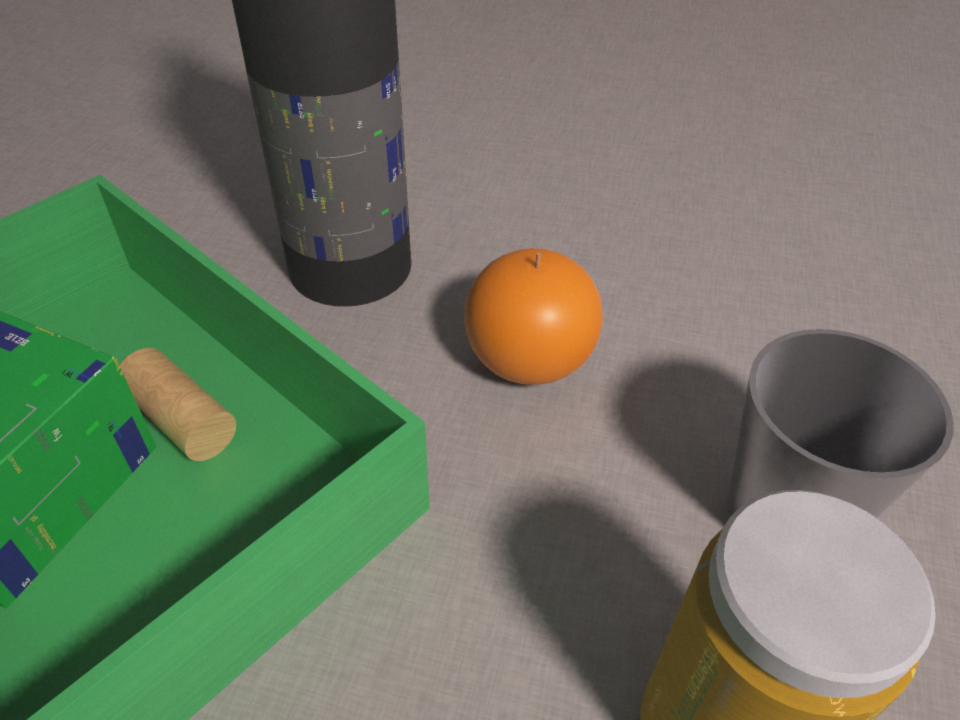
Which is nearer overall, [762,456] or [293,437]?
[762,456]

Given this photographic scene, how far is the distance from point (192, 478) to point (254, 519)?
0.155 feet

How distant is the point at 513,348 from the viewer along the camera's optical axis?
45.6 centimetres

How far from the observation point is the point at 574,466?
461 millimetres

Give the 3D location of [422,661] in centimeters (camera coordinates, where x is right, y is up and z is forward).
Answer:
(-2.7, -14.3, 38.2)

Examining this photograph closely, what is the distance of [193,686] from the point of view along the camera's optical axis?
1.150 feet

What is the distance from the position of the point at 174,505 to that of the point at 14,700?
4.46 inches

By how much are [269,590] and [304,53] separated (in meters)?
0.27

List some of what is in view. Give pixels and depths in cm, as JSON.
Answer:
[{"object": "jar", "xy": [795, 618], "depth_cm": 24.6}]

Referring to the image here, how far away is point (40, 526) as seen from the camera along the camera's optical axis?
396mm

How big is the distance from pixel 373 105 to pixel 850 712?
1.214ft

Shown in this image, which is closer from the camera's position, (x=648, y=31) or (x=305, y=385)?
(x=305, y=385)

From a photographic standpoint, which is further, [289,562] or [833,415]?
[833,415]

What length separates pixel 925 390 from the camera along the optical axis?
1.231ft

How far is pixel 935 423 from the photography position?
0.37 meters

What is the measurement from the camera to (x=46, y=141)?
0.69m

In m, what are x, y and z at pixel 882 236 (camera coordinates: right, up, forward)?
(0.306, 0.094, 0.611)

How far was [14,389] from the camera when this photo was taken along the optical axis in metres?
0.39
